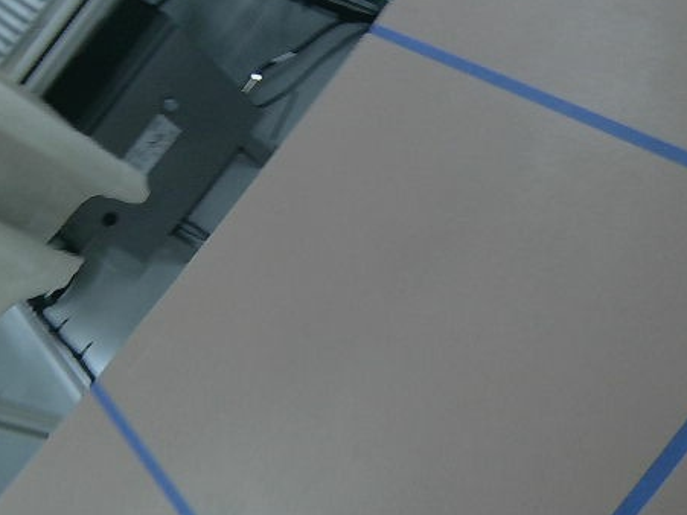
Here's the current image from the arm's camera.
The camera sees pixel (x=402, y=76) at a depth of 59.0 centimetres.
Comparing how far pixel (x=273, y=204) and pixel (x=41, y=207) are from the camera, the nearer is pixel (x=273, y=204).
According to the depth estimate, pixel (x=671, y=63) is 47.1 centimetres from the camera.
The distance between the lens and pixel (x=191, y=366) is 56.9 centimetres.
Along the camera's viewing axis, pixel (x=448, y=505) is 42.0 centimetres out.
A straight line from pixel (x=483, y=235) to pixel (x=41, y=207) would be 86.4 centimetres long.
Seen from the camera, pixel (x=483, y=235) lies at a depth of 48.8 centimetres.
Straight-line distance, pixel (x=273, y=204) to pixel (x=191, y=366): 15.0 centimetres.
